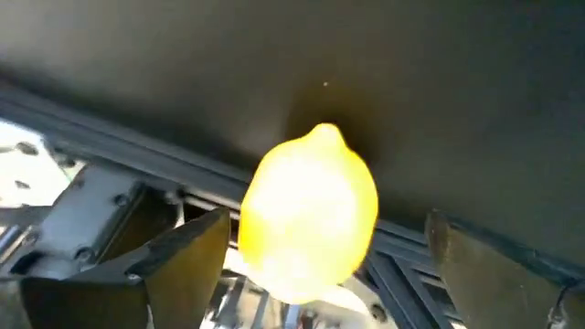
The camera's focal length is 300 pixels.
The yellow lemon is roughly 2 in across.
